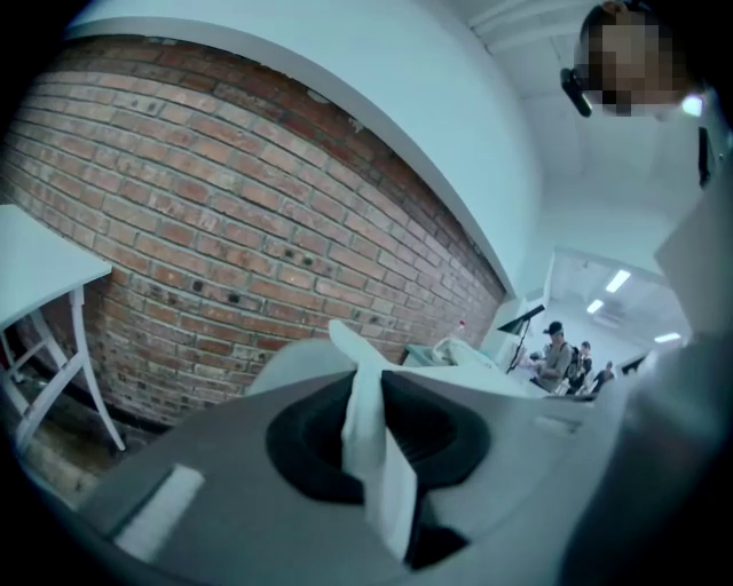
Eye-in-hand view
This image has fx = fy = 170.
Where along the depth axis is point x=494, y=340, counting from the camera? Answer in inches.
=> 58.6 in
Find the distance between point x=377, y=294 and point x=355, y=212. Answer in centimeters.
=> 32.3 cm
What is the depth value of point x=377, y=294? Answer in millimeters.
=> 686 mm
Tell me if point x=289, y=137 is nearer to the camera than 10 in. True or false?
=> false
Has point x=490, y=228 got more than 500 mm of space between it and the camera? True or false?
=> true
